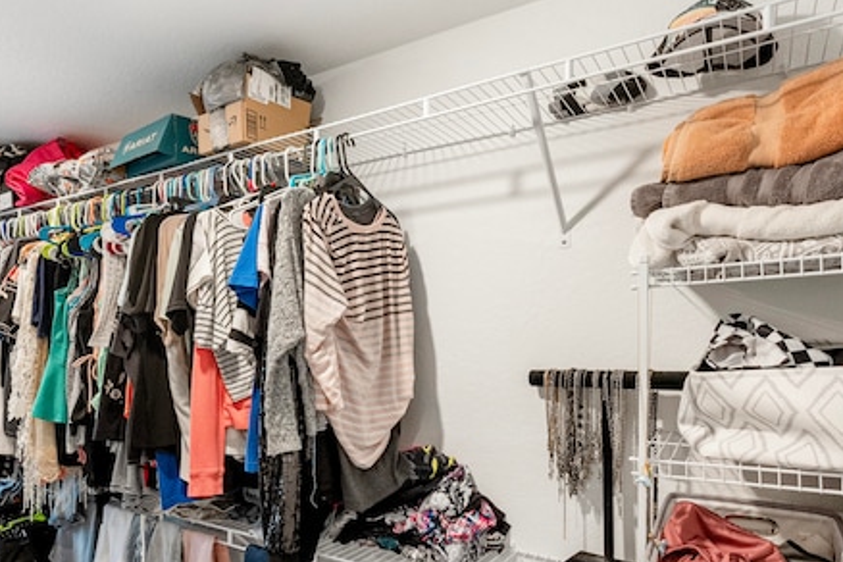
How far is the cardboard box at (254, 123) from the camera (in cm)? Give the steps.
Edges: (197, 133), (311, 106)
Real size: about 36.8 cm
Apparent size = sqrt((311 - 197)^2 + (133 - 106)^2) = 117 px
Focal length: about 570 px
Distance from the camera = focal length * real size / apparent size = 570 * 36.8 / 117 = 179.3 cm
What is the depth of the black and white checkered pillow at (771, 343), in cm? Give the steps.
Edges: (699, 361), (832, 360)
Real size: about 23.8 cm
Apparent size = sqrt((832 - 699)^2 + (361 - 360)^2) = 133 px
Distance from the camera = focal length * real size / apparent size = 570 * 23.8 / 133 = 102.0 cm
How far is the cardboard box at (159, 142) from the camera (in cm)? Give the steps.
Edges: (110, 163), (197, 134)
Real size: about 32.4 cm
Apparent size = sqrt((197 - 110)^2 + (163 - 134)^2) = 92 px
Distance from the camera = focal length * real size / apparent size = 570 * 32.4 / 92 = 200.7 cm
